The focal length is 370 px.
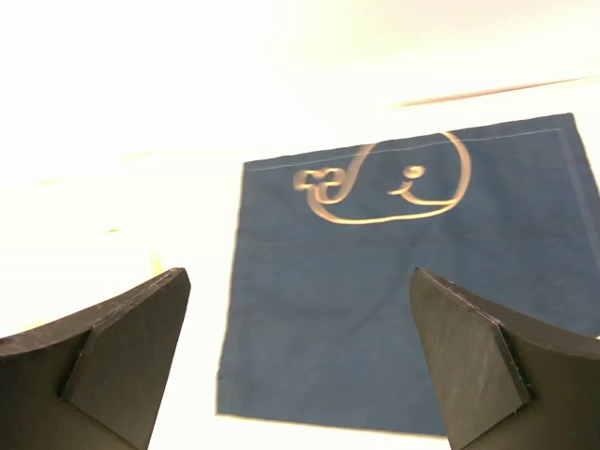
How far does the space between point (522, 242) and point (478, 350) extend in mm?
389

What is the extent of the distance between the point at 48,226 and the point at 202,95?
1.356 feet

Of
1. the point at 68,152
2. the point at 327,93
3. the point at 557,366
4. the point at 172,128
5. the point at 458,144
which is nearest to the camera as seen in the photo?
the point at 557,366

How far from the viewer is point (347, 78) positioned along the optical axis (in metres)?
0.515

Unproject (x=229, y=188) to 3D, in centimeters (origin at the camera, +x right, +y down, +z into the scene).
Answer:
(-10.7, -5.5, 58.8)

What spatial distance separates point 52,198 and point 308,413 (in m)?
0.645

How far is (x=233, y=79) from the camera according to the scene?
1.712 ft

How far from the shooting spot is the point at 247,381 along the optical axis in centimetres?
45.5

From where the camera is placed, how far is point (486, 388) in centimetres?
8.7

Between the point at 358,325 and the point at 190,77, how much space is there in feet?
1.328

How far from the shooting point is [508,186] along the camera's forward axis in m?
0.447

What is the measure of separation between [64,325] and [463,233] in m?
0.437

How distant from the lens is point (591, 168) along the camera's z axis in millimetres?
424

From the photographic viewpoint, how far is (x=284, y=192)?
551 mm

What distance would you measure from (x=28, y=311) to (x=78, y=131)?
321mm

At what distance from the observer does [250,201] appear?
0.564 m

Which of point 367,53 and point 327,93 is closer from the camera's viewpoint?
point 367,53

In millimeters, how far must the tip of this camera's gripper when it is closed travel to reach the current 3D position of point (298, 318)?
332

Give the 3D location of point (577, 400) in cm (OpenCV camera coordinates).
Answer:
(4.5, 2.8, 5.8)

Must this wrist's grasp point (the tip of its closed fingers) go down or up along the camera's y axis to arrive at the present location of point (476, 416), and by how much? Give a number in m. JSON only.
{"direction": "down", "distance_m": 0.028}

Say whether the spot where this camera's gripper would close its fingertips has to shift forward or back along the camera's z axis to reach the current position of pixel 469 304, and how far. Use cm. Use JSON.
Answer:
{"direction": "back", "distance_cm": 5.0}

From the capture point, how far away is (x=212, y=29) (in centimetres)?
44.5

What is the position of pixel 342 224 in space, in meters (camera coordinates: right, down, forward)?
(0.062, 0.001, 0.499)

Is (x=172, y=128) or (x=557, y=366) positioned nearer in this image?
(x=557, y=366)

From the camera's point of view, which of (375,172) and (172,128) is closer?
(375,172)

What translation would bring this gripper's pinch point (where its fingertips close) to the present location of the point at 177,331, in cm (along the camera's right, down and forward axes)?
(-4.5, 1.9, -1.2)

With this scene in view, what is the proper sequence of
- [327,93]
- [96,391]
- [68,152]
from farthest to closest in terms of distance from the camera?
[68,152] → [327,93] → [96,391]
